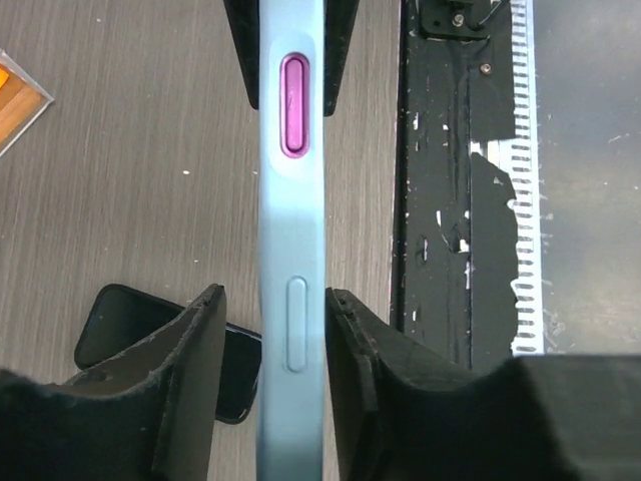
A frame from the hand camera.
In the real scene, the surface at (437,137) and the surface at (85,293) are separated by 34.7 cm, point to point.
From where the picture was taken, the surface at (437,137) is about 41.8 cm away.
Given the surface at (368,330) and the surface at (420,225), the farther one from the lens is the surface at (420,225).
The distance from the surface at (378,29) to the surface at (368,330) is 40.3 cm.
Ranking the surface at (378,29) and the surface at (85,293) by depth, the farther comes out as the surface at (378,29).
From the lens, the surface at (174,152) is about 38.4 cm away.
